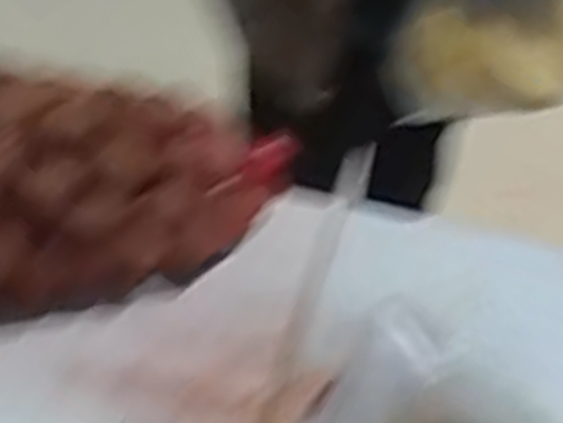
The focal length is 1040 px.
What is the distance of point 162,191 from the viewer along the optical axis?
837 millimetres

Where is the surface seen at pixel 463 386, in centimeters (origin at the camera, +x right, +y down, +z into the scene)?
(13.0, 12.4, 73.0)

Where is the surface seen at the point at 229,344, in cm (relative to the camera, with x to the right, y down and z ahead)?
(-4.1, 10.7, 83.0)

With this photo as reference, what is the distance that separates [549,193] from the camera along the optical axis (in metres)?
2.044

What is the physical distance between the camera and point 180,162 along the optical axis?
856 millimetres

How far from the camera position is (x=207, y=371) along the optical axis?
0.810 metres

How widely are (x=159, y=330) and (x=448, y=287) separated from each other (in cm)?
24.0

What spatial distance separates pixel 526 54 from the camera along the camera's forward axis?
3.263ft

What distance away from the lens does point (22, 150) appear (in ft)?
2.514

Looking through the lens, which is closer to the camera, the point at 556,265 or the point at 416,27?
the point at 556,265

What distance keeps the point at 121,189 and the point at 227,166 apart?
5.12 inches

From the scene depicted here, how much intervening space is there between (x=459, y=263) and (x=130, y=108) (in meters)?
0.293

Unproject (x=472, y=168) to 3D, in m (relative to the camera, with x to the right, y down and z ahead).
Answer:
(0.384, -0.086, 2.086)

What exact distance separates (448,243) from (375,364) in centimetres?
18.3

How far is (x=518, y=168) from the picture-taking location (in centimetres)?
204.3

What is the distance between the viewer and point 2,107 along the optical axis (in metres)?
0.771

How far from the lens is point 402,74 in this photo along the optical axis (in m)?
1.023

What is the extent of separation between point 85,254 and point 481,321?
32.3cm

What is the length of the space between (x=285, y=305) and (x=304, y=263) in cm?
4.2

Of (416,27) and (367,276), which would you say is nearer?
(367,276)
